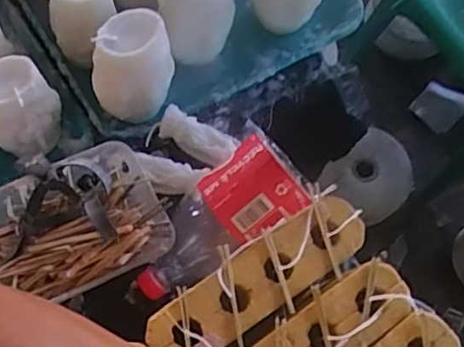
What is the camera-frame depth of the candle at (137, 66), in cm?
64.4
